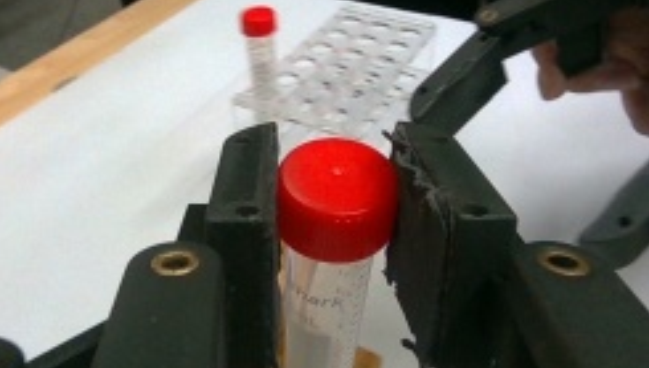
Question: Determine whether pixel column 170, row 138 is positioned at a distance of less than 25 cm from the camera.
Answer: no

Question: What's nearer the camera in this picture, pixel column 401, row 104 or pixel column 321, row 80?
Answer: pixel column 321, row 80

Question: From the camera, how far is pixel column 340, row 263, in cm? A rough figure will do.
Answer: ~10 cm

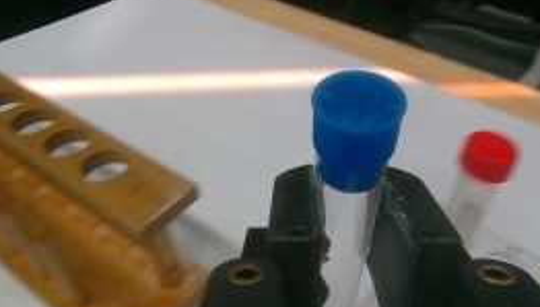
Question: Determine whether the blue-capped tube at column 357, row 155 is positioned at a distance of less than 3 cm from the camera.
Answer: no

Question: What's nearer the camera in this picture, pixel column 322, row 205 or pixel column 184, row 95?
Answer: pixel column 322, row 205

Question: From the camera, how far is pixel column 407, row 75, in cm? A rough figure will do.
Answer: ~49 cm

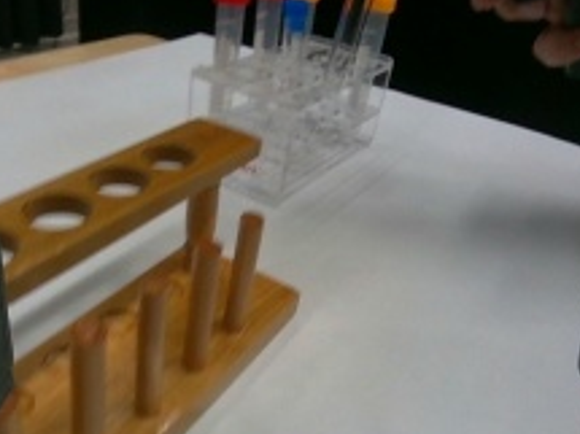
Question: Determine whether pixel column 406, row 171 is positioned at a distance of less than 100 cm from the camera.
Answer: yes

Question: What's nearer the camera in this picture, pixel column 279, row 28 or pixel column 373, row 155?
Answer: pixel column 279, row 28

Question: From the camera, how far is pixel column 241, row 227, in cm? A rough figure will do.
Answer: ~23 cm

